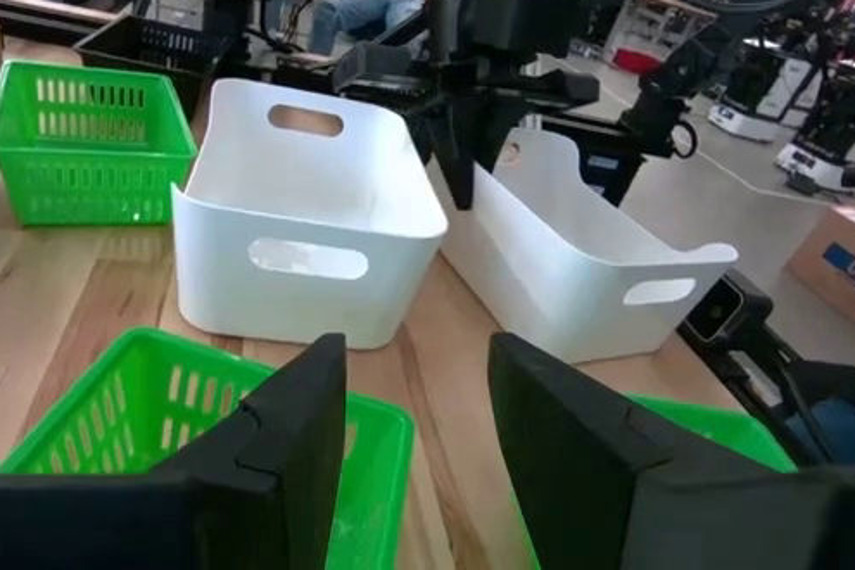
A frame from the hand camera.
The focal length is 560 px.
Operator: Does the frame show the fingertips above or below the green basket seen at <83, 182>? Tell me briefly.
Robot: In the frame, the fingertips are below the green basket seen at <83, 182>.
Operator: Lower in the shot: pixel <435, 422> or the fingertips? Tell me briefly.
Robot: In the shot, pixel <435, 422> appears lower than the fingertips.
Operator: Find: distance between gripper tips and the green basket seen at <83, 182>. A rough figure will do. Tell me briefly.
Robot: The gap is 29 cm.
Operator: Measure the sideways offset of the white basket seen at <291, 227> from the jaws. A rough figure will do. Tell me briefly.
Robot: Probably 5 cm left.
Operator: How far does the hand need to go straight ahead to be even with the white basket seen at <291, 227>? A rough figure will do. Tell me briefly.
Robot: Around 15 cm forward.
